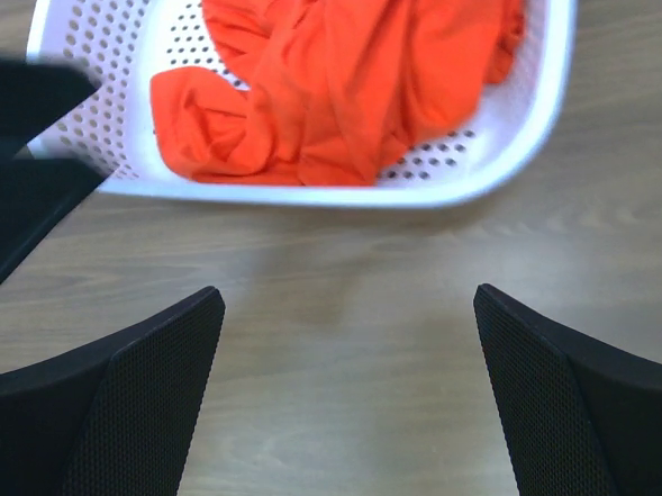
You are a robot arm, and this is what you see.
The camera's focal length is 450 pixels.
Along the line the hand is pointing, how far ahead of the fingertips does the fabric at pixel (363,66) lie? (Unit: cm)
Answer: 17
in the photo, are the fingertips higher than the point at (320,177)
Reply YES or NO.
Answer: NO
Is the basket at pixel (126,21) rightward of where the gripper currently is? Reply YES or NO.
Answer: NO
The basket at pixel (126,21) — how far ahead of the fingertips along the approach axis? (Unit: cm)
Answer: 30
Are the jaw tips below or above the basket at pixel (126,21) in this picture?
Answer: below
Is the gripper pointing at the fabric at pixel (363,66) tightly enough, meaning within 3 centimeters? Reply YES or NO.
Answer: YES
